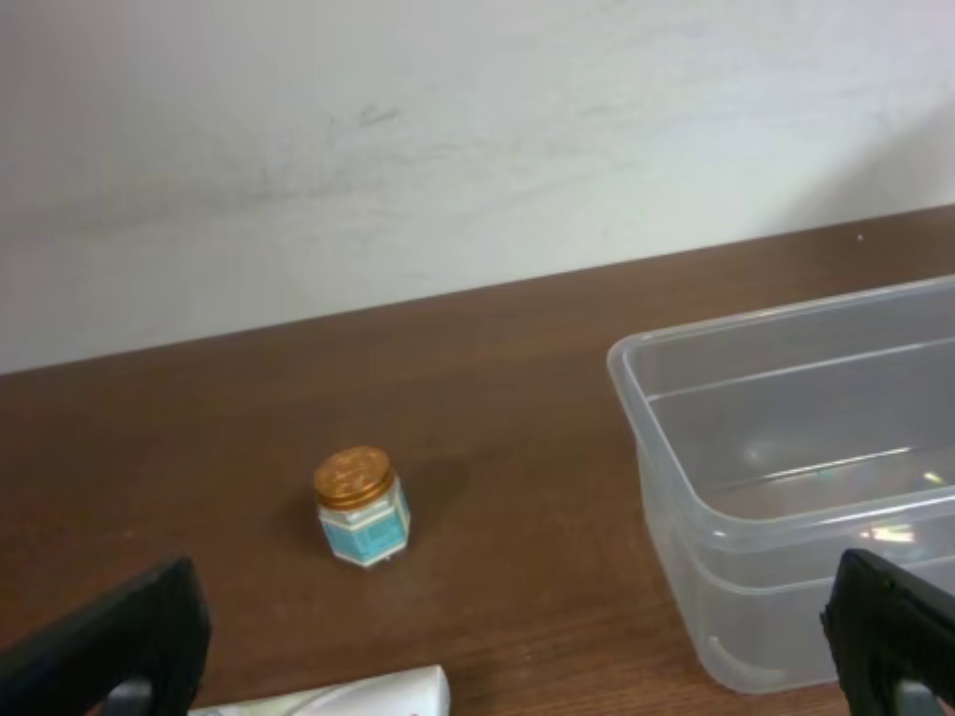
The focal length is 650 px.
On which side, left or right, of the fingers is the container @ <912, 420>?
right
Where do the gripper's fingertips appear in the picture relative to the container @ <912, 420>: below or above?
below
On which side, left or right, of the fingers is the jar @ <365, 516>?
left
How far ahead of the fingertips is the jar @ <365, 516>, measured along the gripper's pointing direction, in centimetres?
17.9 centimetres
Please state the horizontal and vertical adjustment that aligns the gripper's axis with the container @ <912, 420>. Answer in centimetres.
20.6 centimetres to the right, 10.7 centimetres down
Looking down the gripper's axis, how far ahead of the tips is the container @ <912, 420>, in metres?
0.221 metres
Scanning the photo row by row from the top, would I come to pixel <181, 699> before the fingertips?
no
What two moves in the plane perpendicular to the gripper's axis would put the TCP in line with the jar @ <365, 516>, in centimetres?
7.7 centimetres to the left, 13.5 centimetres down
